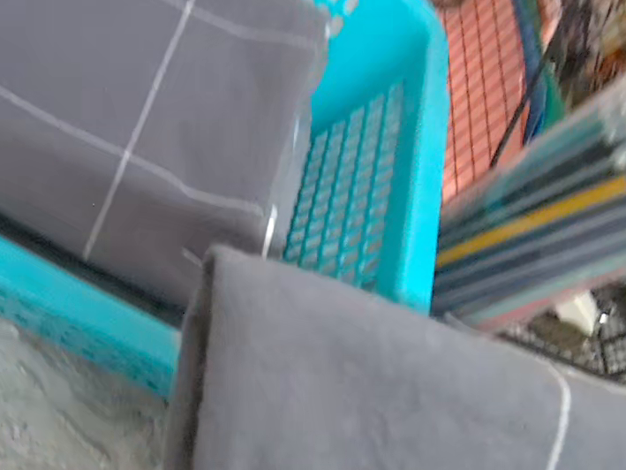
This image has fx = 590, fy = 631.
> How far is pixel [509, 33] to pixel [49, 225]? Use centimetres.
31.8
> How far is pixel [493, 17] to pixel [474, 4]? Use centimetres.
3.3
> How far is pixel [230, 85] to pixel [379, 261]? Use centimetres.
10.2
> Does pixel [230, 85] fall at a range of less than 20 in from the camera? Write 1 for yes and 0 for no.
1
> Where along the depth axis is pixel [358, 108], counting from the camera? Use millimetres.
361
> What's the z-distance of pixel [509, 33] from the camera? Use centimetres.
41.7
